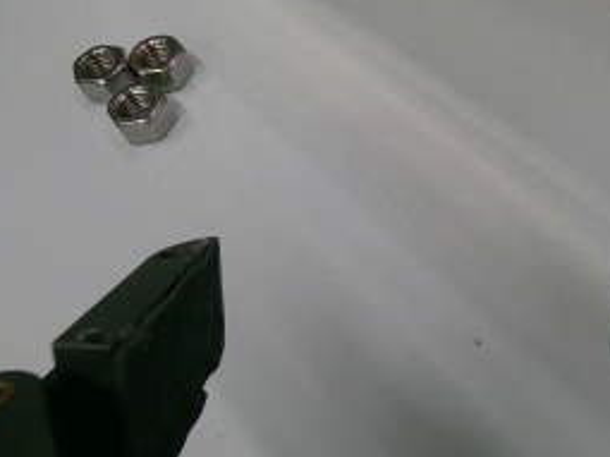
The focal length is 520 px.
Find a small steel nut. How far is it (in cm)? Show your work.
Position in the image: (144, 116)
Edge pixels: (121, 128), (167, 97)
Apparent size = √((167 - 121)² + (128 - 97)²) = 55 px
True size ≈ 2.0 cm
Distance from the camera = focal length × true size / apparent size = 520 × 2.0 / 55 = 18.9 cm
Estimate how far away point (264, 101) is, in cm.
20.4
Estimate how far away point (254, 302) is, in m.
0.163
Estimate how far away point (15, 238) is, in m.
0.183
